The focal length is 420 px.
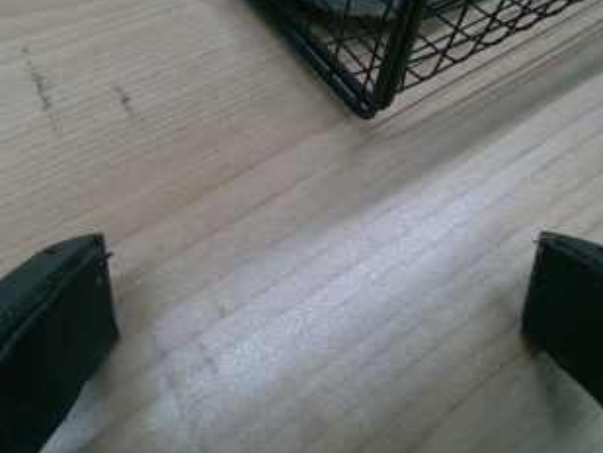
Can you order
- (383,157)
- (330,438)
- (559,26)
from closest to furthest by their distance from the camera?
(330,438), (383,157), (559,26)

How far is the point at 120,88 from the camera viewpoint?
0.125 m

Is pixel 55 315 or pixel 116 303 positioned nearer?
pixel 55 315

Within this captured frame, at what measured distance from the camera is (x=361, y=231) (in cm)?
10.8

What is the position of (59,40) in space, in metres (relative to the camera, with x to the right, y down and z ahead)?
(-0.080, -0.062, 0.133)

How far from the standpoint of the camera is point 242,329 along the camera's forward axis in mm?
95

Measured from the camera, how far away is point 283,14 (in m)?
0.131

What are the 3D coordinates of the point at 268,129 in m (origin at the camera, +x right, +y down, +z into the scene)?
(-0.010, -0.028, 0.120)

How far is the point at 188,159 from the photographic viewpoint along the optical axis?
0.115 meters

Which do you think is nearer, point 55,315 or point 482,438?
point 55,315

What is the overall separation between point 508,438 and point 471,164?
0.220ft

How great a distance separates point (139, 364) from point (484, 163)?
102mm

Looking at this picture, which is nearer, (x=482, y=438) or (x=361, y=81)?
(x=482, y=438)

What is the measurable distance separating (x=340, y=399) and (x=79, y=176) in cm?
8.7

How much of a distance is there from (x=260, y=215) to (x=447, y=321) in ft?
0.167

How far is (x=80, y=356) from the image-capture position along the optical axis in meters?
0.072

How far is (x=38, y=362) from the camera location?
0.198ft

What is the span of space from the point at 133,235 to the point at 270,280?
0.037 metres

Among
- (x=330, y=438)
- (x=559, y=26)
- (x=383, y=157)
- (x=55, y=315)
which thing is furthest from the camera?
(x=559, y=26)

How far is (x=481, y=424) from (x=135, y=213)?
93 mm

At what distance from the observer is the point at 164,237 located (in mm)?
104

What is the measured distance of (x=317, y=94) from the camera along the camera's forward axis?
0.417 feet

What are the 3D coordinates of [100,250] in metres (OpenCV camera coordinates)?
(-0.038, 0.005, 0.077)
